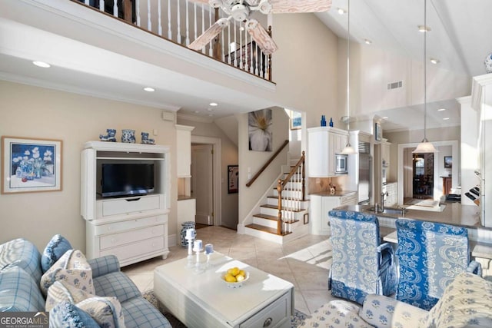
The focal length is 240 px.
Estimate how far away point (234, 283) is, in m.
1.937
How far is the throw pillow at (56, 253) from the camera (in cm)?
187.9
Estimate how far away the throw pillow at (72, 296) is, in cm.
125.7
